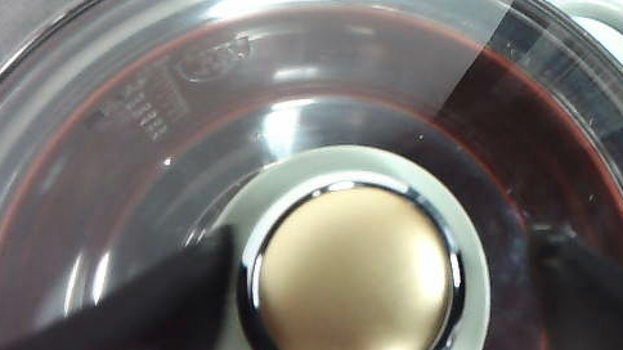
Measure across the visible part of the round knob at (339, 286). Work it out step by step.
Actual size ≈ 3.9 cm
Opposite edges: (258, 286), (452, 286)
Size in the image = 452 - 258 = 194 px
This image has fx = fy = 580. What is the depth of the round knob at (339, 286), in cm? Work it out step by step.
Depth = focal length · actual size / size in the image = 580 · 3.9 / 194 = 11.7 cm
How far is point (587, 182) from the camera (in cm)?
20.3
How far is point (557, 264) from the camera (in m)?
0.11
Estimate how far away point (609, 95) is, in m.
0.20
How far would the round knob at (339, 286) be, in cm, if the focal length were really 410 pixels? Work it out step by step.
Depth = focal length · actual size / size in the image = 410 · 3.9 / 194 = 8.2 cm
